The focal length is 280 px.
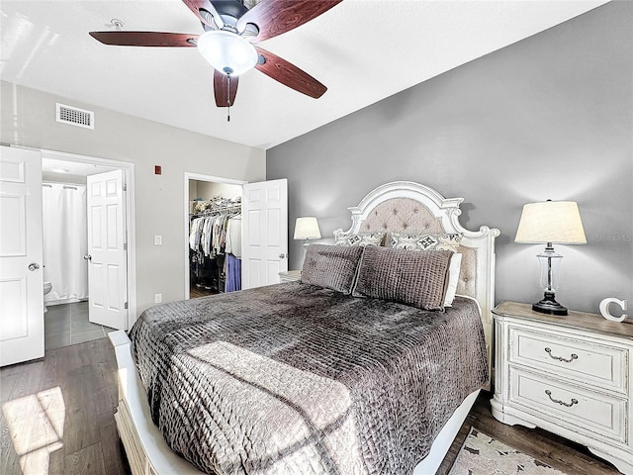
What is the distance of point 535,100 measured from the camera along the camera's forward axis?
213 centimetres

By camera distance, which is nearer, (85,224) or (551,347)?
(551,347)

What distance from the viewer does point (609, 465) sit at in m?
1.53

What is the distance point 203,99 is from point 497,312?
3.25 metres

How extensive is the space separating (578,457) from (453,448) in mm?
677

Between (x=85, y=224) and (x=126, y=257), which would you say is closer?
(x=126, y=257)

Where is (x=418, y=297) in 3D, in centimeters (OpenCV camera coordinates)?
(66, 39, 183)

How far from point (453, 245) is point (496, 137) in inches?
38.0

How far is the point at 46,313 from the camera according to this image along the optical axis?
4.20 m

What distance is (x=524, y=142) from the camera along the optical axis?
218 cm

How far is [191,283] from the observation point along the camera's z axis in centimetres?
615

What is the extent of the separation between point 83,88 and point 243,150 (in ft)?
6.50

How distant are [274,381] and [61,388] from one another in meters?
2.35

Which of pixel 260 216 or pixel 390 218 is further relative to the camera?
pixel 260 216

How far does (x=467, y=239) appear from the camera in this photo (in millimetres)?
2316

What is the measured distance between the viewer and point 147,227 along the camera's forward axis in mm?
3420

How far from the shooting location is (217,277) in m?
5.66

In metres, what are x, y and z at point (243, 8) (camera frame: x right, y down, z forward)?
(-0.37, -1.18, 1.46)

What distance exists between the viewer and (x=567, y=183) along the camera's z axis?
6.57ft

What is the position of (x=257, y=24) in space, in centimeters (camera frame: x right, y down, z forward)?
(-30, -108, 144)

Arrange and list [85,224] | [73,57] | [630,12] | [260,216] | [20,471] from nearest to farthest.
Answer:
[20,471] → [630,12] → [73,57] → [260,216] → [85,224]

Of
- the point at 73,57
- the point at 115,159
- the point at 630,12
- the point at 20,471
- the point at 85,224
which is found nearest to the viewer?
the point at 20,471

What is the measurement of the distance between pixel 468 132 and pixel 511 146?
1.22ft
